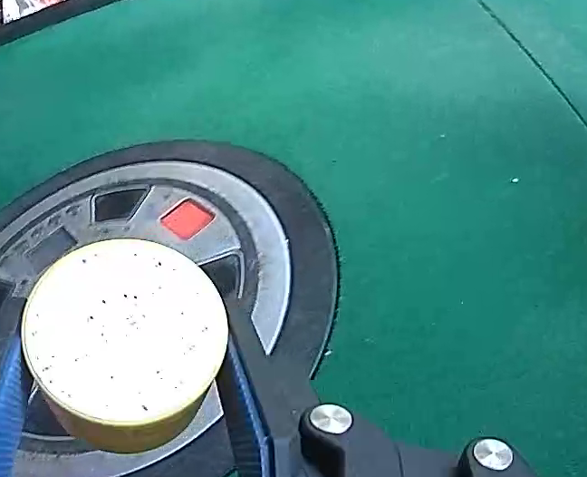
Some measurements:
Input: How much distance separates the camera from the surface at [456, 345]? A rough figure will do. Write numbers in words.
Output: Twenty-one centimetres.
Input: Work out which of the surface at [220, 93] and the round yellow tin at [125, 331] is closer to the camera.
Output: The round yellow tin at [125, 331].
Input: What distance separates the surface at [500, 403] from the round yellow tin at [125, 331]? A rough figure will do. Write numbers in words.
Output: Fifteen centimetres.
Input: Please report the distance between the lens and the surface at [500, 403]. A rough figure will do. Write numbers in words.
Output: Nineteen centimetres.
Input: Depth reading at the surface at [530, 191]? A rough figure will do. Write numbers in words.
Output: Twenty-five centimetres.
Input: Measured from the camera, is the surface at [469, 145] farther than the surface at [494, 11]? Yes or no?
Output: No.
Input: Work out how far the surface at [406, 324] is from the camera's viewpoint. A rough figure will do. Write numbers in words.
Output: Twenty-two centimetres.
